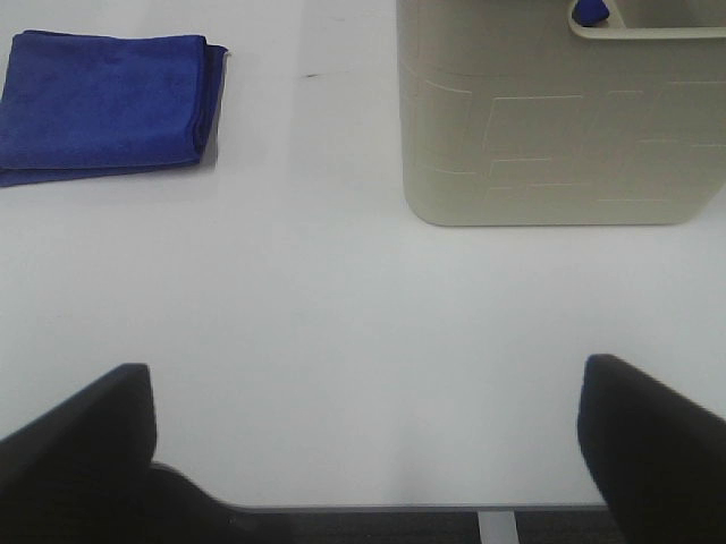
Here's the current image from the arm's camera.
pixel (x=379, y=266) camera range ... 15 inches
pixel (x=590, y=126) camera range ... 12 inches
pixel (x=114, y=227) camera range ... 16 inches
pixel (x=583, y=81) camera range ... 11 inches
